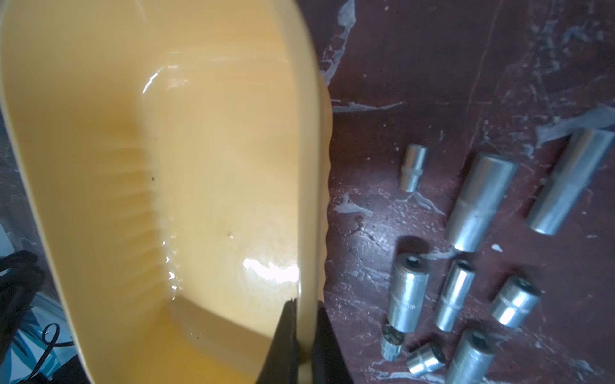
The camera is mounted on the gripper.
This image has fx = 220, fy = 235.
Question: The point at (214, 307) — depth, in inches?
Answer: 7.4 in

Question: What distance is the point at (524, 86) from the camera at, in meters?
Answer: 0.100 m

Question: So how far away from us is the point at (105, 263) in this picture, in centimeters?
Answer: 14.5 cm

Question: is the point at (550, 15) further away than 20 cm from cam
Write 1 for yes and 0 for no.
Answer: 0

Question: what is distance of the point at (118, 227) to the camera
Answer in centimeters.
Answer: 15.1 cm

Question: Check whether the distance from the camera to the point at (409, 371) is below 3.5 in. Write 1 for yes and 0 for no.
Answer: 0

